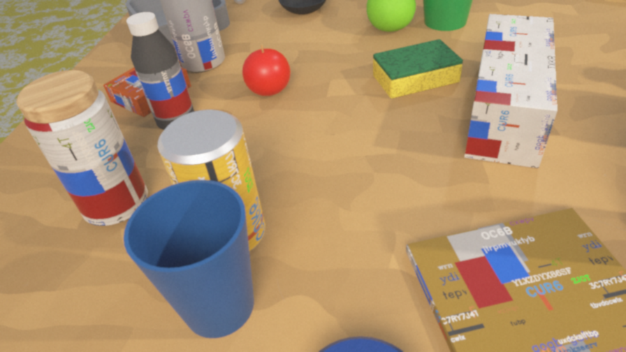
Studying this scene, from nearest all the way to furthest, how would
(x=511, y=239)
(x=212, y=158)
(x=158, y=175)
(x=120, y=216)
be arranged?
(x=212, y=158) < (x=511, y=239) < (x=120, y=216) < (x=158, y=175)

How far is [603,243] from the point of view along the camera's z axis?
0.400 m

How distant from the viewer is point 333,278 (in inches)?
15.65

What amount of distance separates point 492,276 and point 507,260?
0.022m

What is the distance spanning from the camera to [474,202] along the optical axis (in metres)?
0.447

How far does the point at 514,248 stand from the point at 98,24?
2760 mm

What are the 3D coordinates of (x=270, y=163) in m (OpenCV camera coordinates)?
(-0.047, -0.014, 0.514)

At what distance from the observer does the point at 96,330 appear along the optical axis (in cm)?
38.0

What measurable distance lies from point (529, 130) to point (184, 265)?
1.108ft

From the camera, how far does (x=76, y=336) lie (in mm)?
378

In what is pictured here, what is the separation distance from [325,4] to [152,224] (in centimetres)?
59.0

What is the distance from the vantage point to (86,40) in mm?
2475

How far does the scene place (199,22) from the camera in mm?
623

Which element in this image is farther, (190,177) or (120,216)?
(120,216)

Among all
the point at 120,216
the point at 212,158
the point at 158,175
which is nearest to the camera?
the point at 212,158

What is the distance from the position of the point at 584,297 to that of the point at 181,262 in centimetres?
31.1

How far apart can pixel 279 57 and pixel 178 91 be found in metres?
0.130

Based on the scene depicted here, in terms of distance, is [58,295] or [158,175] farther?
[158,175]

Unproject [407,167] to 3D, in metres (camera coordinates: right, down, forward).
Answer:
(0.099, -0.009, 0.490)

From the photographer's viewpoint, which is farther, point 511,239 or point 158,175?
point 158,175

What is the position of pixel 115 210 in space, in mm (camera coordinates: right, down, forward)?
(-189, 33, 449)

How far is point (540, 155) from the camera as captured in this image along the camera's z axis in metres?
0.461

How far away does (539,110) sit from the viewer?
0.429m
